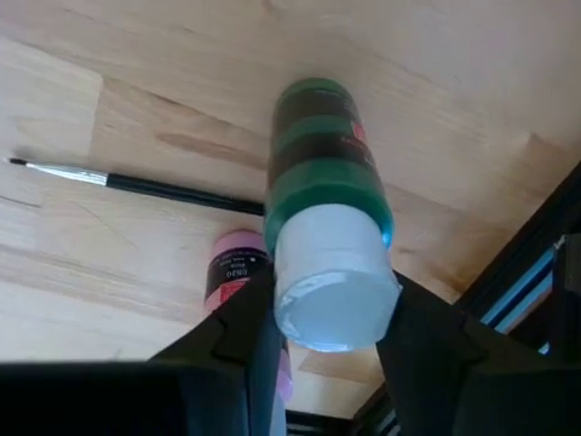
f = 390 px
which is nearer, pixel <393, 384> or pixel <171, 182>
pixel <393, 384>

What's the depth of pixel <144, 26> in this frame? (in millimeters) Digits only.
136

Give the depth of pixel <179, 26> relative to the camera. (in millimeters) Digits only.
137

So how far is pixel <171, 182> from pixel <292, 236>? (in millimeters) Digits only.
100

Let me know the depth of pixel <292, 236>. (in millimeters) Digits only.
89

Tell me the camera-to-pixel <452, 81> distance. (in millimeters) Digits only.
157

